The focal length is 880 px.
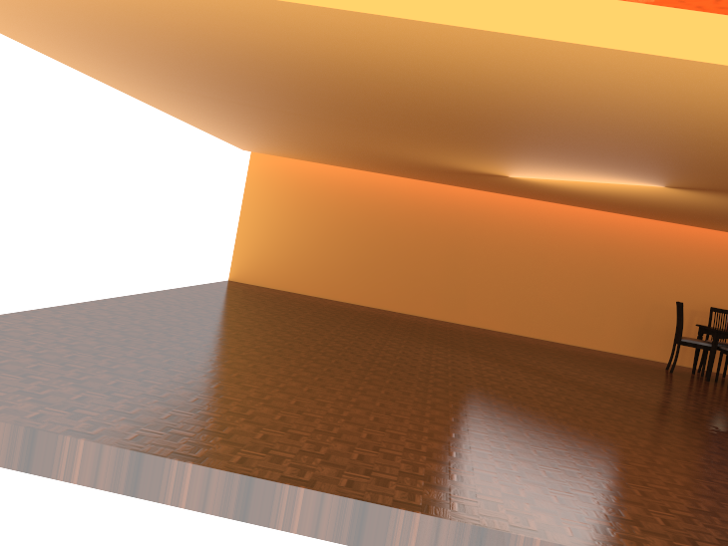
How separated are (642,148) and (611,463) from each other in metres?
1.85

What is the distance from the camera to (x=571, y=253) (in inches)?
447

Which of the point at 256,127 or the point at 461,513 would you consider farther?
the point at 256,127

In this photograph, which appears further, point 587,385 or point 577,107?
point 587,385

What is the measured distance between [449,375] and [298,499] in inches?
143

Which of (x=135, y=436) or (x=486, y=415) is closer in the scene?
(x=135, y=436)

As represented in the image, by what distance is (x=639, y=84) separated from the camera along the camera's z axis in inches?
139

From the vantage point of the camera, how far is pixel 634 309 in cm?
1130

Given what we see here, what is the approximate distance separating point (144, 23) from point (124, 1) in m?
0.40

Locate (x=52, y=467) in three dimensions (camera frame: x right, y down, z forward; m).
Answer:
(-1.16, 0.73, 3.28)

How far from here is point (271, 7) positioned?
10.8ft

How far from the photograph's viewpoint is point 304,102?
573 centimetres

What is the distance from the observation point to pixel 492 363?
795cm

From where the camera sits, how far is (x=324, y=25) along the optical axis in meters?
3.43

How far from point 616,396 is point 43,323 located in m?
4.47

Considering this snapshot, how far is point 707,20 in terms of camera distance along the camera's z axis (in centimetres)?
302

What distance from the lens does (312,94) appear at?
5.31 m

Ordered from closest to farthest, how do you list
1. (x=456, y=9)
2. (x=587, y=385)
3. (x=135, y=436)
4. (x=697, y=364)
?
(x=456, y=9), (x=135, y=436), (x=587, y=385), (x=697, y=364)

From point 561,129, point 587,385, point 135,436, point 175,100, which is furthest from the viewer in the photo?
point 587,385

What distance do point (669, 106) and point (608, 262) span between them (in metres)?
7.67

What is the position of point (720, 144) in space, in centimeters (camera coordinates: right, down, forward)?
(185, -67, 464)

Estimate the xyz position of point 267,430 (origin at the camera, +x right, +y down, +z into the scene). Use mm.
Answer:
(-428, 700, 3935)

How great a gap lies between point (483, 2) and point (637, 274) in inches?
346
